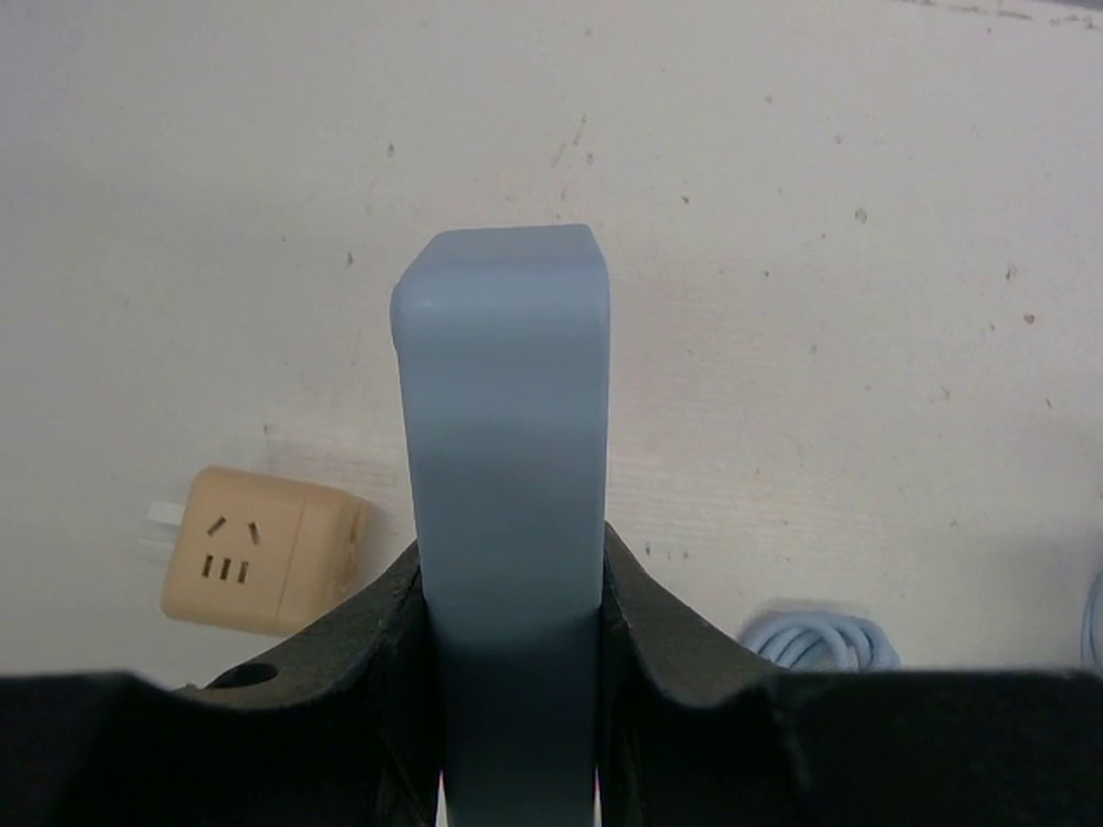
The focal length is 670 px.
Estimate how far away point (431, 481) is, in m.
0.090
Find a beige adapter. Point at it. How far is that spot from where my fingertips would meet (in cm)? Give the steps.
Where the fingertips would meet: pixel (525, 530), depth ≈ 14.8 cm
Beige adapter: pixel (266, 555), depth ≈ 24.1 cm
Ahead = object depth - fingertip depth = 24.1 - 14.8 = 9.3 cm
Right of the fingertips ≈ -9.9 cm
Down from the fingertips ≈ 2.5 cm
Distance = √(ahead² + right² + down²) = √(9.3² + (-9.9)² + 2.5²) = 13.8 cm
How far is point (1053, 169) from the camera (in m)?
0.383
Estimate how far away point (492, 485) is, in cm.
9.0
